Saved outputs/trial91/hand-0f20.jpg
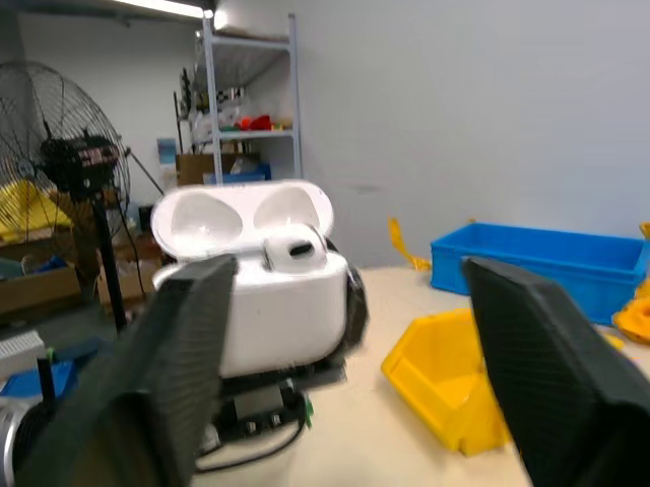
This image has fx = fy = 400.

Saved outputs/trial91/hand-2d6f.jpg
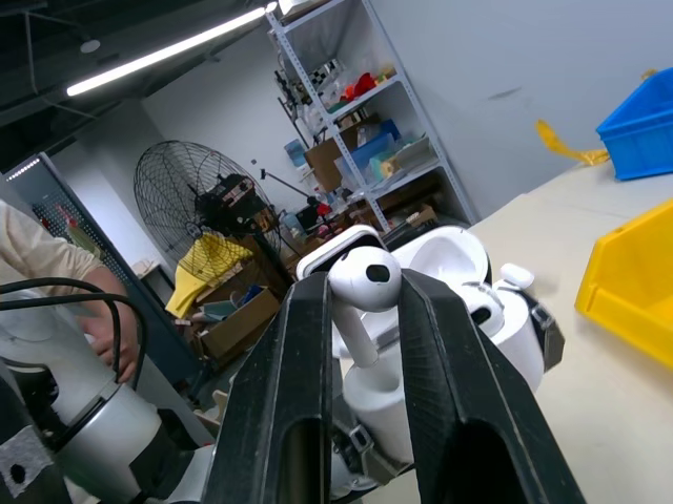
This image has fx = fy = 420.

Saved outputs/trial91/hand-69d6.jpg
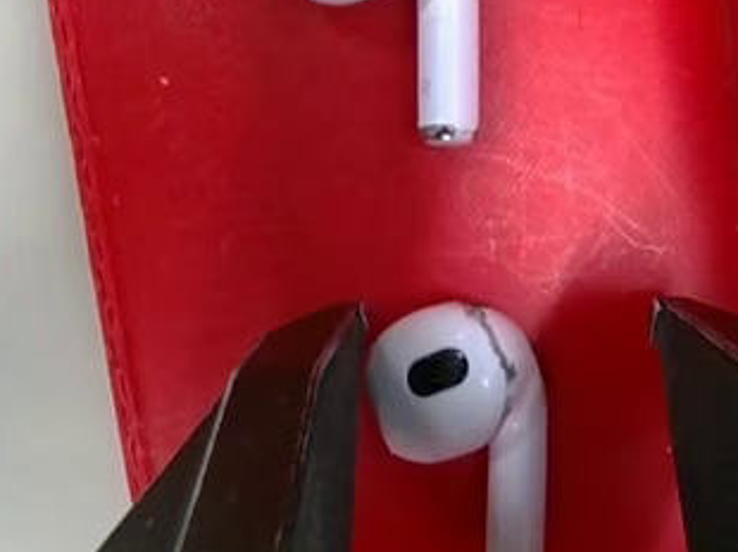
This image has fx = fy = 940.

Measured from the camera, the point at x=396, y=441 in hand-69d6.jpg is 9.9 cm away.
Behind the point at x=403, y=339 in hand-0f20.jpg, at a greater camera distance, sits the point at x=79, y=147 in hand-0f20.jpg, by 71.5 cm.
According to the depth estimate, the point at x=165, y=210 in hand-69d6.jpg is 10.3 cm from the camera.
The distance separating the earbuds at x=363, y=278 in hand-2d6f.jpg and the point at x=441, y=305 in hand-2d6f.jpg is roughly 2.4 cm.
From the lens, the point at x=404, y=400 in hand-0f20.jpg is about 40.7 cm away.
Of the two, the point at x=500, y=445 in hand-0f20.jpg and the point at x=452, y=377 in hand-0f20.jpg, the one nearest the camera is the point at x=500, y=445 in hand-0f20.jpg.
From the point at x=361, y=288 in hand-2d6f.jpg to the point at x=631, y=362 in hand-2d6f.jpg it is 32.3 cm.
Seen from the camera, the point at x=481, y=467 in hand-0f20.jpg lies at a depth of 31.9 cm.
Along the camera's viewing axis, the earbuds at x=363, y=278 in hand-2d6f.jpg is 9.6 cm out.
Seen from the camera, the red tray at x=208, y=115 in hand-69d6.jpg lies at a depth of 10.2 cm.
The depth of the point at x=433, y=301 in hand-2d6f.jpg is 7.7 cm.
